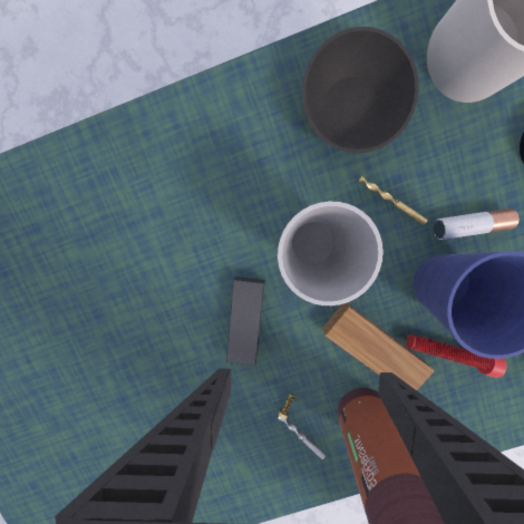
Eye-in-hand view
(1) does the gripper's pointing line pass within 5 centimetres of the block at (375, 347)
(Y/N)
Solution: N
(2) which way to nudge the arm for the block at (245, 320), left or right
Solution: left
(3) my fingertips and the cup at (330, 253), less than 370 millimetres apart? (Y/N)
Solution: Y
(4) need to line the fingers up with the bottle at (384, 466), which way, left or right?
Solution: right
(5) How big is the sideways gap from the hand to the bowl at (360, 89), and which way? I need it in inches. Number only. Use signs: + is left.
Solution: -2.5
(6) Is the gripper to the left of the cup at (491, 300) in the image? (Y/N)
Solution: Y
